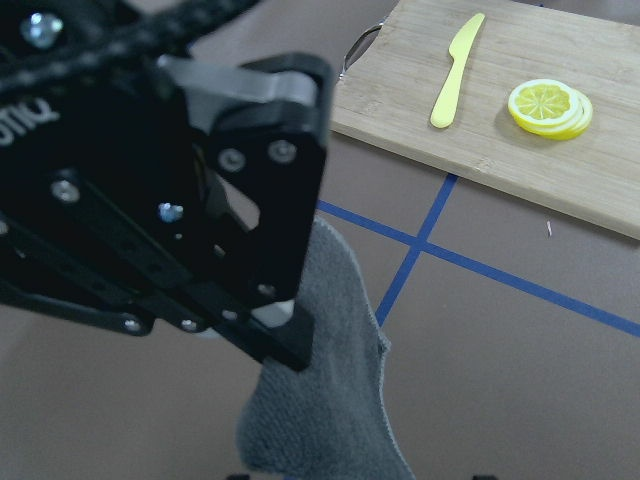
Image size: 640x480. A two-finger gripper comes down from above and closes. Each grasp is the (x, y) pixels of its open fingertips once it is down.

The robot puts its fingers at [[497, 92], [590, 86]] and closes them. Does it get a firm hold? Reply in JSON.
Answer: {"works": false, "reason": "slips"}

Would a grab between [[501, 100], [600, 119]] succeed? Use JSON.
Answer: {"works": true}

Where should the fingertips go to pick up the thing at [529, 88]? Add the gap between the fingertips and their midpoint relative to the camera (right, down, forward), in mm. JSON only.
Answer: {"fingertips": [[499, 113], [596, 108]], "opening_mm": 85, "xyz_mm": [212, -120, 435]}

